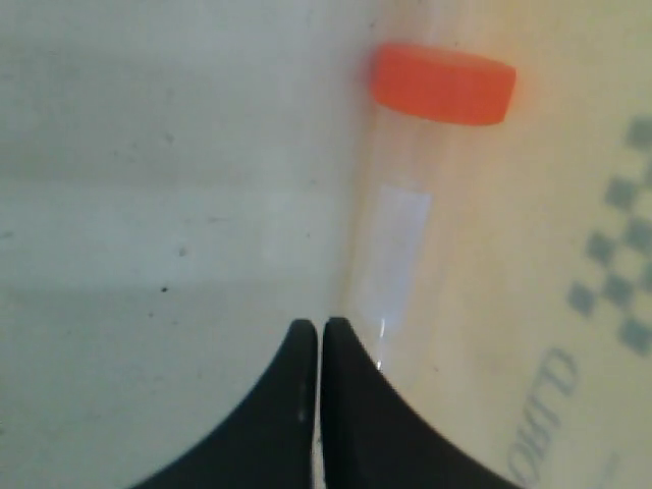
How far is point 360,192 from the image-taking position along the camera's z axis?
5.82 inches

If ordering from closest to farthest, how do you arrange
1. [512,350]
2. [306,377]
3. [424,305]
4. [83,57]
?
[306,377] < [83,57] < [512,350] < [424,305]

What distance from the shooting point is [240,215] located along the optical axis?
13.9 centimetres

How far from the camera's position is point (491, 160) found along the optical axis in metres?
0.136

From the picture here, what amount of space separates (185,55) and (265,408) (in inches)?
3.24

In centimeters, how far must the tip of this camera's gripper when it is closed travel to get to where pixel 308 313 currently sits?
4.0

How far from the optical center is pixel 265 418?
76 mm

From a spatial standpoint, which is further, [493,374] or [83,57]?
[493,374]

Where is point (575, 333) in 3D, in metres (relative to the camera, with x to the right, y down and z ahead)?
(0.058, 0.025, 0.117)

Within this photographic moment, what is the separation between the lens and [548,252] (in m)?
0.122

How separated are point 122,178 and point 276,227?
4.3cm

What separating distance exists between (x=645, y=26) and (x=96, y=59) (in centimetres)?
11.4

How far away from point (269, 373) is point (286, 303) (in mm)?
65

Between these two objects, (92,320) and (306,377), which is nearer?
(306,377)

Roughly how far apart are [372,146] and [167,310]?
0.074 meters

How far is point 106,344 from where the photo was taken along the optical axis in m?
0.141

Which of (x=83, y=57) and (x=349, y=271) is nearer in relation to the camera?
(x=83, y=57)

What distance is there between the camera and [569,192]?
116 mm

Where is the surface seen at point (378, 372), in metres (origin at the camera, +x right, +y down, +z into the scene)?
(0.010, 0.027, 0.093)

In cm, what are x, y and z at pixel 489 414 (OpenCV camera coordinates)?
(4.7, 5.4, 14.4)

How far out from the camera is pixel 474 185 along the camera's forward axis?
0.465ft

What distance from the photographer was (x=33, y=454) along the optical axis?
0.146m

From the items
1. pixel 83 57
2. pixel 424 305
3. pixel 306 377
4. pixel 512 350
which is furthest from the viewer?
pixel 424 305

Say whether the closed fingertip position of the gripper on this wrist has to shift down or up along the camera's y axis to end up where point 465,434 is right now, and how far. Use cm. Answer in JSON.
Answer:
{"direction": "down", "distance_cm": 3.2}

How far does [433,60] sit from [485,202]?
0.139ft

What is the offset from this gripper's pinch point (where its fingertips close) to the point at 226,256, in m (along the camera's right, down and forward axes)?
(-0.027, -0.023, 0.022)

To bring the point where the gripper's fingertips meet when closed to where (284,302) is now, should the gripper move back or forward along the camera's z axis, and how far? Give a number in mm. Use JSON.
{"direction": "forward", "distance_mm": 35}
